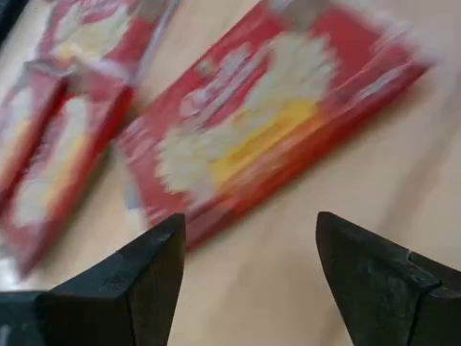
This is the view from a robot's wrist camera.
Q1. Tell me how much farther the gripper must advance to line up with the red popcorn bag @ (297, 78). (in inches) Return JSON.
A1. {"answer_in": 2.9}

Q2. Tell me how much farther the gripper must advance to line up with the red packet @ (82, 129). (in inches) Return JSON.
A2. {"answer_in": 5.2}

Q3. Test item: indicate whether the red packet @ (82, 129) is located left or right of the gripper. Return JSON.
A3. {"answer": "left"}

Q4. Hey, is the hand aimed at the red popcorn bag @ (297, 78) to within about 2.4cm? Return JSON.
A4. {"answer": false}

